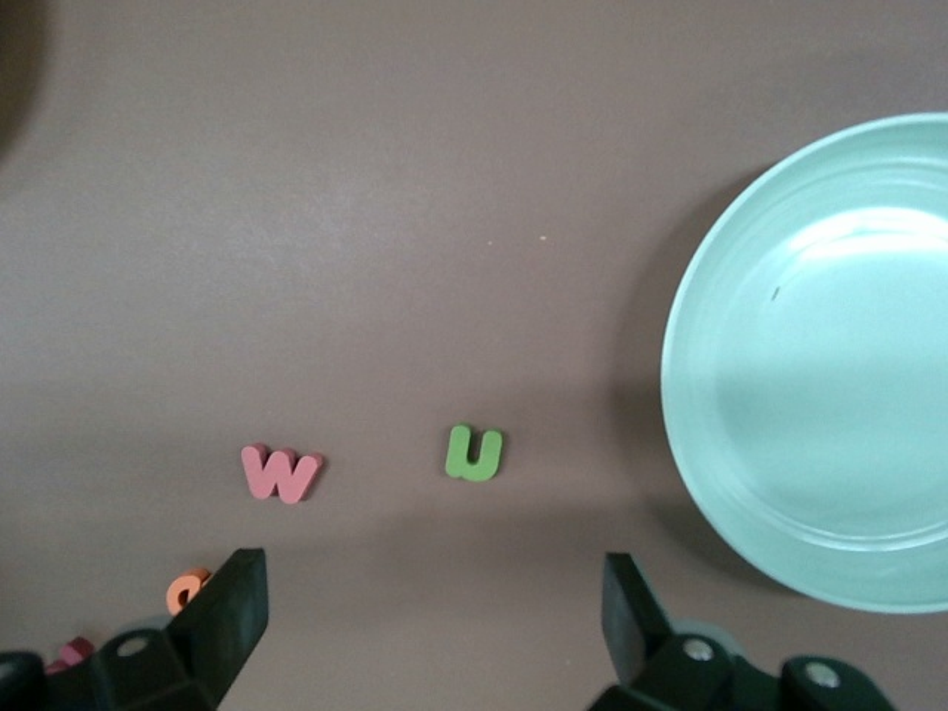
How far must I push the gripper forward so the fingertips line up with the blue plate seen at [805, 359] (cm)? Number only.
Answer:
8.9
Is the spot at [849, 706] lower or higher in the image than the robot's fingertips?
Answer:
lower
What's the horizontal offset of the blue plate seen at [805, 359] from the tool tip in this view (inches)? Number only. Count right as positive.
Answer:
6.1
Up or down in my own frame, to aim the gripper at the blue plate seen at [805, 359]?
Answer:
up
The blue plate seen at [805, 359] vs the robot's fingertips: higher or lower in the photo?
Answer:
higher
